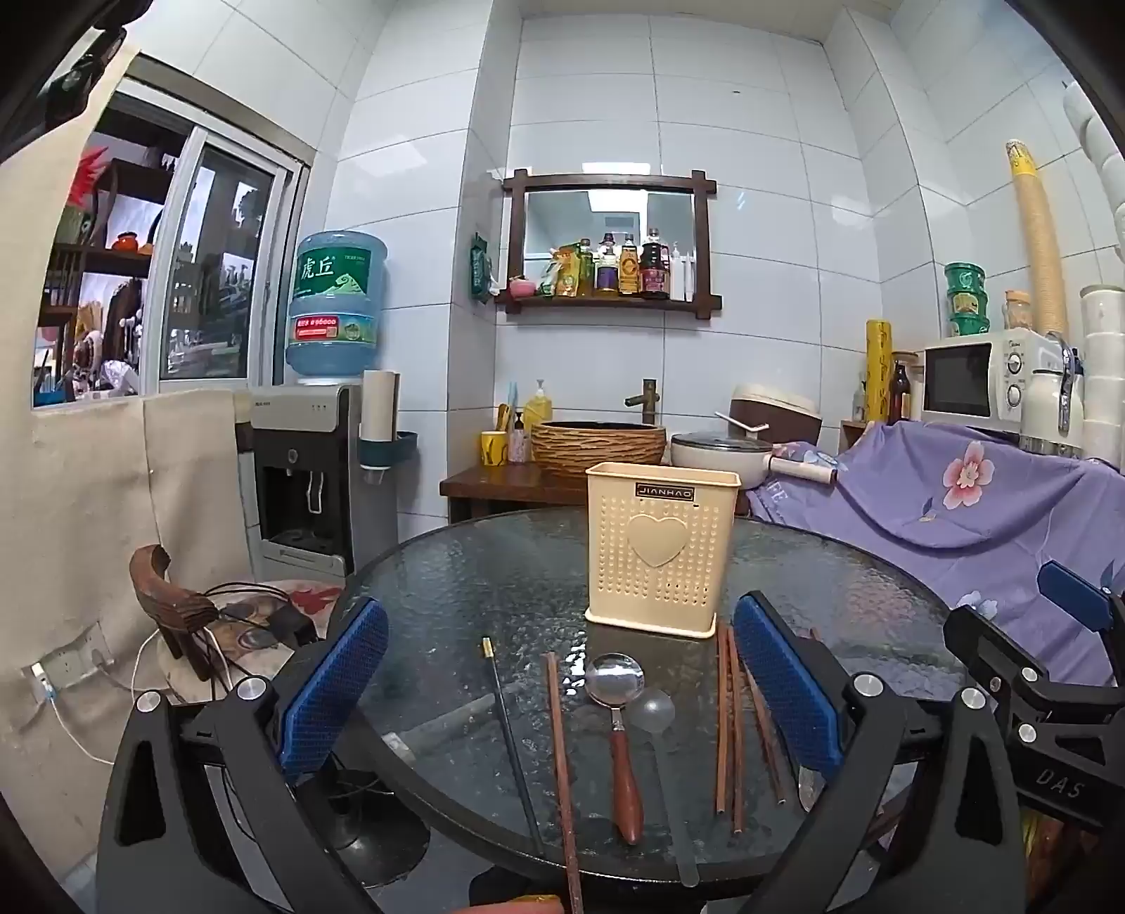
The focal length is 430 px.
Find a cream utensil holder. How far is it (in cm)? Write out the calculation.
Location: (661, 549)
Edge pixels: (589, 544), (728, 556)
Size in the image = √((728 - 589)² + (556 - 544)²) = 140 px
Physical size ≈ 13.1 cm
Distance = focal length × physical size / size in the image = 430 × 13.1 / 140 = 40.2 cm
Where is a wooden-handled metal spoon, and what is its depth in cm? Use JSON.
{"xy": [619, 732], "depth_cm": 25.2}
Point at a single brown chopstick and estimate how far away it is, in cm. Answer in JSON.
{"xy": [562, 767], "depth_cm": 22.2}
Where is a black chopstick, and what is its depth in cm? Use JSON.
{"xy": [508, 732], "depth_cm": 25.6}
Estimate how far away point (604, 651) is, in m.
0.37
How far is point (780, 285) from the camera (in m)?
1.30
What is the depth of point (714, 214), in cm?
128.7
